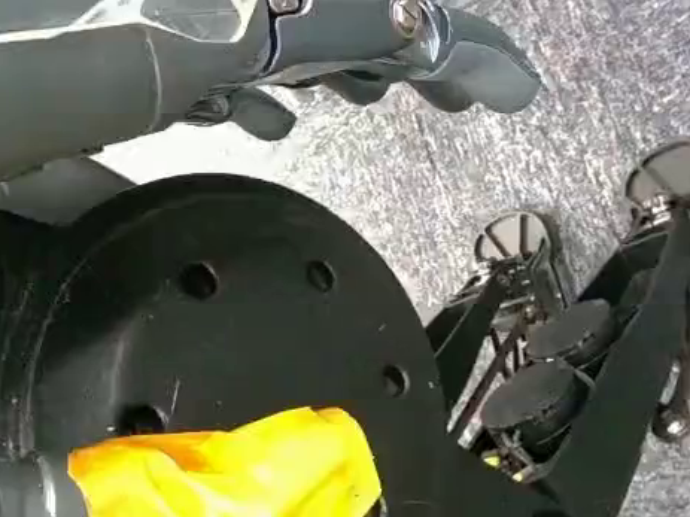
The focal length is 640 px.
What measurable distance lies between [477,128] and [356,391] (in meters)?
0.527

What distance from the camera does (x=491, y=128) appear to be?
0.622m

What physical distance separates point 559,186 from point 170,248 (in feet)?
1.658

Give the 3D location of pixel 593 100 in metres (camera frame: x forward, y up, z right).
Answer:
(0.545, 0.137, 0.216)

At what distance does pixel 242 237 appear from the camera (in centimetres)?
13.9

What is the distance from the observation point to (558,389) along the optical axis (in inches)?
11.45

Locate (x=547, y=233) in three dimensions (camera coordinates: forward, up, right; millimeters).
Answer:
(575, 23, 185)

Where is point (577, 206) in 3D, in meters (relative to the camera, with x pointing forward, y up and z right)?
(0.563, 0.047, 0.208)

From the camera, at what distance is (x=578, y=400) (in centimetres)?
29.1

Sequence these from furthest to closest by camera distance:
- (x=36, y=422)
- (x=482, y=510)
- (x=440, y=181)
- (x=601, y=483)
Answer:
1. (x=440, y=181)
2. (x=601, y=483)
3. (x=482, y=510)
4. (x=36, y=422)

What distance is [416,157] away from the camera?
689 millimetres

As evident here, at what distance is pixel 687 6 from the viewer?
1.594ft

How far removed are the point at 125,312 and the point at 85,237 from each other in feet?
0.053

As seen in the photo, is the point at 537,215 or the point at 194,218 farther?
the point at 537,215

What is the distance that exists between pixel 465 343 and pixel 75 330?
407 mm

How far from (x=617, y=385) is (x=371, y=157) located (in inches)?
18.82

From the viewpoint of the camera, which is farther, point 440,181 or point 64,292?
point 440,181

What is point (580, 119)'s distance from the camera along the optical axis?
1.822ft

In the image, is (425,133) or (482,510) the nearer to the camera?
(482,510)

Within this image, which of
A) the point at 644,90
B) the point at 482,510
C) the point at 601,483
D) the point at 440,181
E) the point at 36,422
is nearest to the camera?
the point at 36,422

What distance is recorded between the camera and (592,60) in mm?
543

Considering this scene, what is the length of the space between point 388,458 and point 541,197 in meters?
0.486

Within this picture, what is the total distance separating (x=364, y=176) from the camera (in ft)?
2.442
